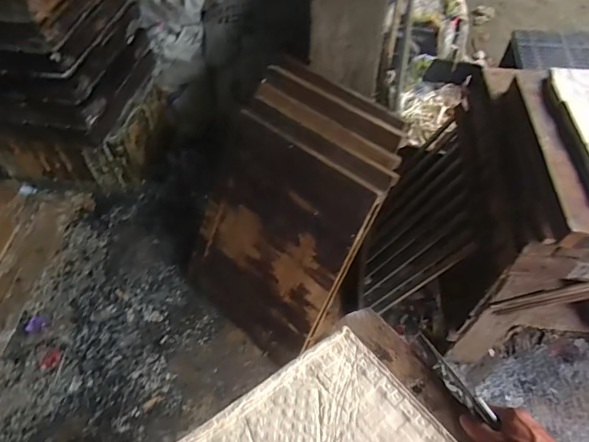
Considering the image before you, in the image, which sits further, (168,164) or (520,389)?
(168,164)

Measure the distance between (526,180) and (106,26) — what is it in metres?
1.36

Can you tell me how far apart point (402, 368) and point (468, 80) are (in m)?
1.69

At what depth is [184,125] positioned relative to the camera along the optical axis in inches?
79.34

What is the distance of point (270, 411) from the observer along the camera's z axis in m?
0.53

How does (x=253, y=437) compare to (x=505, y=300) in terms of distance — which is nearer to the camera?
(x=253, y=437)

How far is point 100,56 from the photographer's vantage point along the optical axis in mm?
1429

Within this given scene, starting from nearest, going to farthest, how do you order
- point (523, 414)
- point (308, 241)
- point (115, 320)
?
1. point (523, 414)
2. point (308, 241)
3. point (115, 320)

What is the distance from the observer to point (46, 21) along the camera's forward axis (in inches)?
46.24

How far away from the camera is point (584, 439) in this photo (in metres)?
1.22

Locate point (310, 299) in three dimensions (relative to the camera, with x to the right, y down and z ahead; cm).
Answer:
(4.4, 21.9, 119.1)

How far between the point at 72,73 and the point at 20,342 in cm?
88.9

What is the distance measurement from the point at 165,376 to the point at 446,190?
3.307ft

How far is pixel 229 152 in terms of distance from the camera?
4.215 feet

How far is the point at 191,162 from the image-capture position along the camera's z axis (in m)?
1.93

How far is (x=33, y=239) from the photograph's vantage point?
5.321ft

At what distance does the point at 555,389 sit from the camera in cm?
130.3

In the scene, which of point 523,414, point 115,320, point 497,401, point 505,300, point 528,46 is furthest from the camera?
point 528,46

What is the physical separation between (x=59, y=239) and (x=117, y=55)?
28.71 inches

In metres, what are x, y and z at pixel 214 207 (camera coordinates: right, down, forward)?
(-0.258, -0.043, 1.384)

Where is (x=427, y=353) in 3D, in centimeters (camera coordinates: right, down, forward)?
(42.6, 42.5, 137.3)

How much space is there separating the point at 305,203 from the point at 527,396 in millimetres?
899

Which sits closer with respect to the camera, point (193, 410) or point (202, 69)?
point (193, 410)
